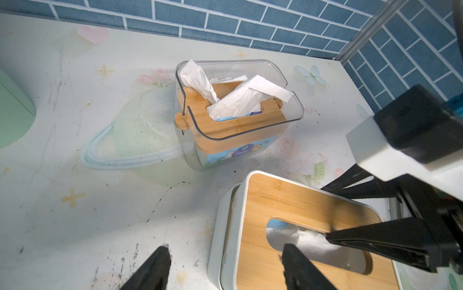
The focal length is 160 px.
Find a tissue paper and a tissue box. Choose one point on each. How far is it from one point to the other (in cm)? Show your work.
Tissue paper: pixel (240, 103), depth ≈ 23.2 cm
Tissue box: pixel (205, 146), depth ≈ 21.6 cm
Offset in the image plane ≈ 7.6 cm
Depth offset = 23.2 - 21.6 = 1.6 cm
Distance = sqrt(offset in the image plane^2 + depth offset^2) = sqrt(7.6^2 + 1.6^2) = 7.8 cm
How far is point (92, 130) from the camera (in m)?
0.26
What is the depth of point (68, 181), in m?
0.22
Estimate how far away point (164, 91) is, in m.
0.33
